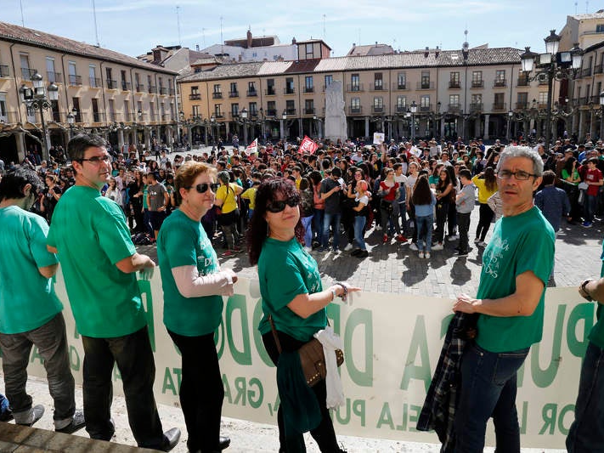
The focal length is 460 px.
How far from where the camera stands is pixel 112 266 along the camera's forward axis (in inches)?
105

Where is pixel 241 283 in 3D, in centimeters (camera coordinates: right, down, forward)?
(-42, 40, 319)

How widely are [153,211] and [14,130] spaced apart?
84.9ft

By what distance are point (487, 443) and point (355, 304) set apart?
124 centimetres

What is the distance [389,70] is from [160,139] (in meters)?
27.4

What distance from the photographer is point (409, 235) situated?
10543 millimetres

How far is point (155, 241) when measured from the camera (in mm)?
10886

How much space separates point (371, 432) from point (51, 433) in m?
2.00

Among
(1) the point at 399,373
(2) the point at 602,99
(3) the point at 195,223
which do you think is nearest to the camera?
(3) the point at 195,223

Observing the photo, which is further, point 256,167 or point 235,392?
point 256,167

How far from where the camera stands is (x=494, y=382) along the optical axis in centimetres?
224

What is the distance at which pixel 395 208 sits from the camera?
32.3 feet

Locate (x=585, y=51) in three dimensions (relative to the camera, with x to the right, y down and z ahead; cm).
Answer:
(2675, -1651, 4391)

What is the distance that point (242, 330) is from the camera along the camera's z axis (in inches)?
129

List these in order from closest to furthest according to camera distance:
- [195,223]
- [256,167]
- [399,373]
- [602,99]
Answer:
1. [195,223]
2. [399,373]
3. [256,167]
4. [602,99]

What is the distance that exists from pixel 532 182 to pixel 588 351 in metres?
0.95

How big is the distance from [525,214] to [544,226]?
110 millimetres

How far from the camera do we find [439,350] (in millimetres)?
3014

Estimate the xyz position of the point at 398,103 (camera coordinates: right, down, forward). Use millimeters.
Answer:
(11429, -14558, 54578)

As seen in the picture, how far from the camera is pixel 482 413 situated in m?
2.29

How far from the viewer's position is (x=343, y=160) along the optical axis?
37.2ft

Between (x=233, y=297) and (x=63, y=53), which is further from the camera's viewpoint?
(x=63, y=53)

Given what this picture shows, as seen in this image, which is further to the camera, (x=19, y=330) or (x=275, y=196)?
(x=19, y=330)
